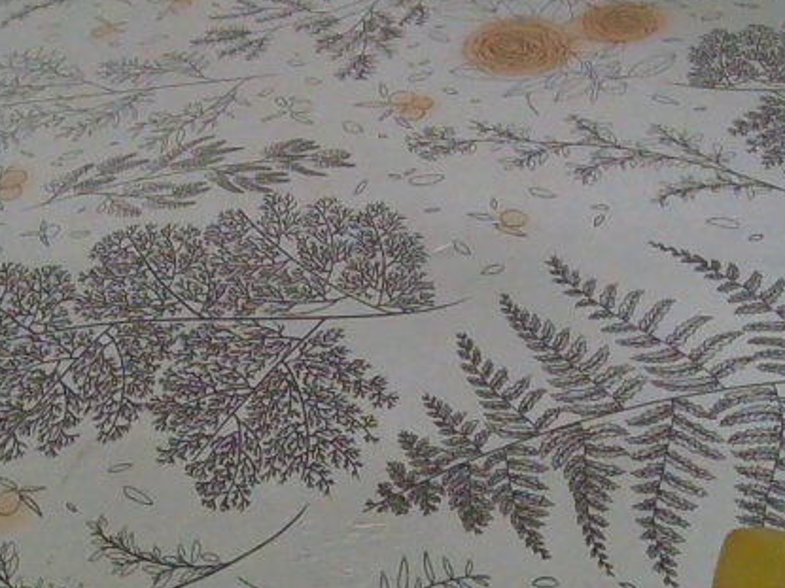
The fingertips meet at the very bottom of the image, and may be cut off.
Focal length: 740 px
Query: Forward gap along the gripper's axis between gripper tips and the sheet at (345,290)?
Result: Estimated 12.3 cm.
